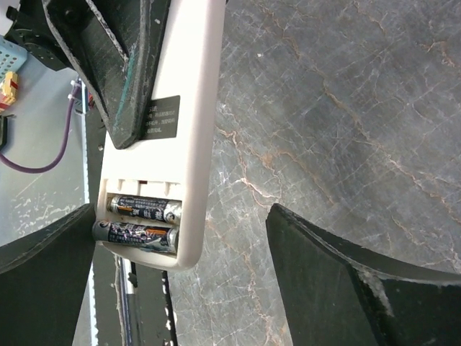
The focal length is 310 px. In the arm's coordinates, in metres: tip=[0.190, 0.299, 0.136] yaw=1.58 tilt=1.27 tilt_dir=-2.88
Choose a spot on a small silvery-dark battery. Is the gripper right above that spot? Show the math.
Small silvery-dark battery: pixel (155, 238)
Spot straight below the gripper: (181, 209)
Error right in the image ≈ 0.009 m, after correcting for the viewing angle (in raw pixels, the point is left of the landing spot)
Error up in the image ≈ -0.016 m
Image right, in the arm's axes = (cos(yaw), sin(yaw)) = (cos(1.58), sin(1.58)) = (-0.009, 1.000)
Image up, in the arm's axes = (-sin(yaw), cos(yaw)) = (-1.000, -0.009)
Move = error right × image right + error up × image up = 0.009 × (-0.009, 1.000) + (-0.016) × (-1.000, -0.009) = (0.016, 0.009) m
Goal = tip + move = (0.190, 0.299) + (0.016, 0.009) = (0.206, 0.308) m
Length of the move = √(0.016² + 0.009²) = 0.018 m
Lined up (within 0.02 m)? 0.018 < 0.02, so yes
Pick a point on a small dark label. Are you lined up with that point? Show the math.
Small dark label: pixel (162, 117)
Spot straight below the gripper: (181, 209)
Error right in the image ≈ 0.017 m, after correcting for the viewing angle (in raw pixels, the point is left of the landing spot)
Error up in the image ≈ 0.030 m
Image right, in the arm's axes = (cos(yaw), sin(yaw)) = (cos(1.58), sin(1.58)) = (-0.009, 1.000)
Image up, in the arm's axes = (-sin(yaw), cos(yaw)) = (-1.000, -0.009)
Move = error right × image right + error up × image up = 0.017 × (-0.009, 1.000) + 0.030 × (-1.000, -0.009) = (-0.030, 0.017) m
Goal = tip + move = (0.190, 0.299) + (-0.030, 0.017) = (0.160, 0.316) m
Length of the move = √((-0.030)² + 0.017²) = 0.034 m
Lined up (within 0.02 m)? 0.034 ≥ 0.02, so no
